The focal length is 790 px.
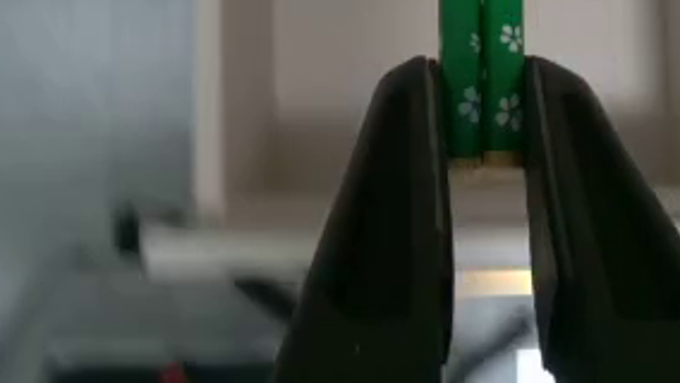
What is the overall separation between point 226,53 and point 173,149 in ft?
1.752

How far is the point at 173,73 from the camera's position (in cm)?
103.6

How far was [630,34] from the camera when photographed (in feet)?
2.020

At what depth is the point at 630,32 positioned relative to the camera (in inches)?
24.23

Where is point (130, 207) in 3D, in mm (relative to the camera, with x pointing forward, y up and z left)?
(1072, -18, 270)

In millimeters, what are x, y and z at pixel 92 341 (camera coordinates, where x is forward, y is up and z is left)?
(858, -151, 250)

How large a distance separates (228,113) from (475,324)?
57.6cm

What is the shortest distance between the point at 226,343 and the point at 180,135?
1.025ft

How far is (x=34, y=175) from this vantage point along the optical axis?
1.096 meters

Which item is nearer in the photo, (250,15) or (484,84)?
(484,84)

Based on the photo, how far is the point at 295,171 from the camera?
663mm

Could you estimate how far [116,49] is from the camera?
1049 millimetres

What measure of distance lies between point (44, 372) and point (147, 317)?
115mm

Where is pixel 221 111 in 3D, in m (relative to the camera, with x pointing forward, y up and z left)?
(0.524, 0.053, 0.076)

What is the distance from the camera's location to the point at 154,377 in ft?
2.824

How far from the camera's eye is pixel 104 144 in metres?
1.069

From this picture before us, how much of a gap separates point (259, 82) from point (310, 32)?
73 millimetres

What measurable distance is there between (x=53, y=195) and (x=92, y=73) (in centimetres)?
17.2

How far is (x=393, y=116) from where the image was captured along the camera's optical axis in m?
0.114
